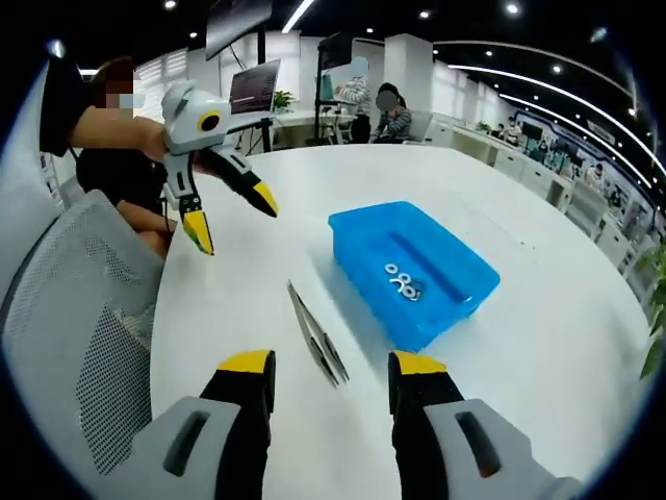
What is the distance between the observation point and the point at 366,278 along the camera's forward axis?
0.203m

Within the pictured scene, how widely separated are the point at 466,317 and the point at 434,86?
17.867ft

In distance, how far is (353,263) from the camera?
0.222 meters

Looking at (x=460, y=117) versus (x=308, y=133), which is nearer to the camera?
(x=308, y=133)

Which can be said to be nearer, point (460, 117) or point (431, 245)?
point (431, 245)

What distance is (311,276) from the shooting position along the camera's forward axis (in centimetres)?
24.6

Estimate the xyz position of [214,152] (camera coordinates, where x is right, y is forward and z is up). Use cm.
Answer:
(-14.7, 22.2, 12.6)

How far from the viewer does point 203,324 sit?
185 millimetres

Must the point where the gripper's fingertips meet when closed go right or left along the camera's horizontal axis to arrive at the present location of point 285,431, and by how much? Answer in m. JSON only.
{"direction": "left", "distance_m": 0.040}

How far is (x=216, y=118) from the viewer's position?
7.08 inches

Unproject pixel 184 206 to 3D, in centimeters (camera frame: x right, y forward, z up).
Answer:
(-15.1, 18.1, 4.8)

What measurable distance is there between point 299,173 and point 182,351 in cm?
45.4

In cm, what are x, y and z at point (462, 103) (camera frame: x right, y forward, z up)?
(320.9, 383.4, 376.9)

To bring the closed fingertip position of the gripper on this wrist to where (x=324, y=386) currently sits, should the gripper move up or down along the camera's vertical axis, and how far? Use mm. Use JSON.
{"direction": "down", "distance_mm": 43}

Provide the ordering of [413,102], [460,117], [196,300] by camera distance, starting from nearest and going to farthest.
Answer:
1. [196,300]
2. [413,102]
3. [460,117]

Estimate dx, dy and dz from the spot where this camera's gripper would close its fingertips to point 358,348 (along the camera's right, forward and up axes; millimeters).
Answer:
(17, 54, -21)

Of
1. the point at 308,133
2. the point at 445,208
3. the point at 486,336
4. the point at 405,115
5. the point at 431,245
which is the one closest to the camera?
the point at 486,336

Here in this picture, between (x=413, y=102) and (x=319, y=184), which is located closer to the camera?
(x=319, y=184)

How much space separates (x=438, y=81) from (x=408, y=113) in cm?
343.8

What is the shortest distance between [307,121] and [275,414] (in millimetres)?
2241

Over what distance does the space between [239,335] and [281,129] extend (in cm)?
344.2

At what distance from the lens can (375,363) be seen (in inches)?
6.65

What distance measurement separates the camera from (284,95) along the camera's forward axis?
2.378 m

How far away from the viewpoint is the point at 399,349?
0.178 meters

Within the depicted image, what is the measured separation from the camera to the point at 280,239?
0.973 ft

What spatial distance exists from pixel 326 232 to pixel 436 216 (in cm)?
20.9

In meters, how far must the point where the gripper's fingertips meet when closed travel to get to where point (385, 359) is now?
0.068
